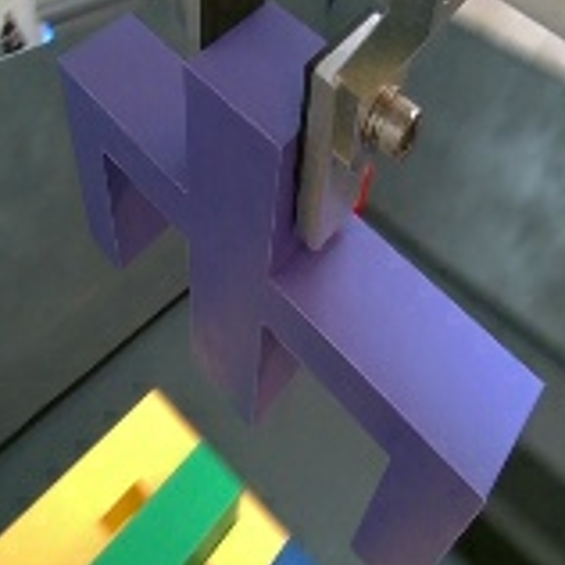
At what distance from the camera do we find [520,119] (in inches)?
25.12

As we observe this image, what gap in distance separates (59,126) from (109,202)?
0.30 metres

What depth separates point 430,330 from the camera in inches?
5.61

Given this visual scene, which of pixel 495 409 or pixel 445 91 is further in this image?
pixel 445 91

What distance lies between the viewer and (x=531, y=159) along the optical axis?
62.9 centimetres

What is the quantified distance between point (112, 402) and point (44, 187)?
0.15 m

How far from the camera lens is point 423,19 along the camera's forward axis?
0.336 ft

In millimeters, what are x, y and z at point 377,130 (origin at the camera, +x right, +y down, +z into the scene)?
(18, -22, 108)

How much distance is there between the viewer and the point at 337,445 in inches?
19.08

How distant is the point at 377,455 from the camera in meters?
0.49

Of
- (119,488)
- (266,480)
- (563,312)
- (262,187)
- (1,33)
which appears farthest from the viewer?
(563,312)

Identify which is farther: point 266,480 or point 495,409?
point 266,480

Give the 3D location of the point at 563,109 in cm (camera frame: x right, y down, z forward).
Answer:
(30.2, -14.1, 62.5)

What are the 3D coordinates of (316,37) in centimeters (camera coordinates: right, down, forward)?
(0.8, -4.5, 13.8)

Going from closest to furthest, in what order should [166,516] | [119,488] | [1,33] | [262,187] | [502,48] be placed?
[262,187] → [166,516] → [119,488] → [1,33] → [502,48]

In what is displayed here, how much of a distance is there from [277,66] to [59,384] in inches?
14.97

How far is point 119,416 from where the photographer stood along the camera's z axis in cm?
45.9

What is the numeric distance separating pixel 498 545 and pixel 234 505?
20.0 centimetres

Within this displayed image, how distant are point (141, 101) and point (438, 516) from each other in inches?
4.79

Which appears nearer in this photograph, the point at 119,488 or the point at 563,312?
the point at 119,488

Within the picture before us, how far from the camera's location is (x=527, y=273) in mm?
615

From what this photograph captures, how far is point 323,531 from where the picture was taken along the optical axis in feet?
1.43

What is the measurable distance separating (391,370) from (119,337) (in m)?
0.40
